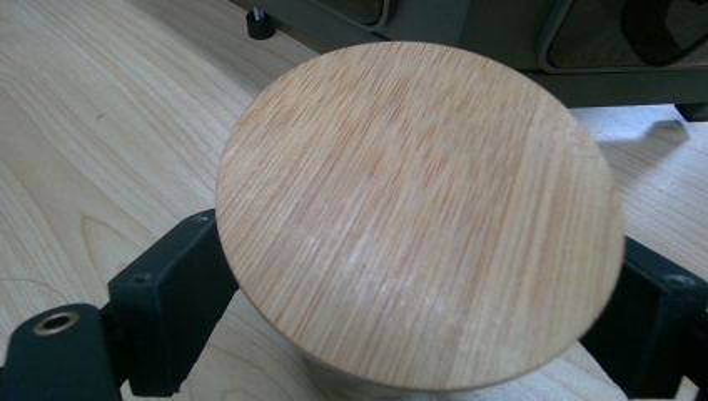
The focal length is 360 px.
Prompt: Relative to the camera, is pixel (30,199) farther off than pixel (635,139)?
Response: No

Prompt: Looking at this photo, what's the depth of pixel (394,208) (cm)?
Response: 5.5 centimeters

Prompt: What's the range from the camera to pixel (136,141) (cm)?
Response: 16.4 centimeters

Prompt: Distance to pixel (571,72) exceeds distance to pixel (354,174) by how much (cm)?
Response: 7.1 centimeters

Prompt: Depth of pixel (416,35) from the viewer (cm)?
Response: 12.8 centimeters

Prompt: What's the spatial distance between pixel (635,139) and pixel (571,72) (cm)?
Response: 6.9 centimeters

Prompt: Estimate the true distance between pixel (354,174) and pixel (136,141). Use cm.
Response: 14.6 centimeters

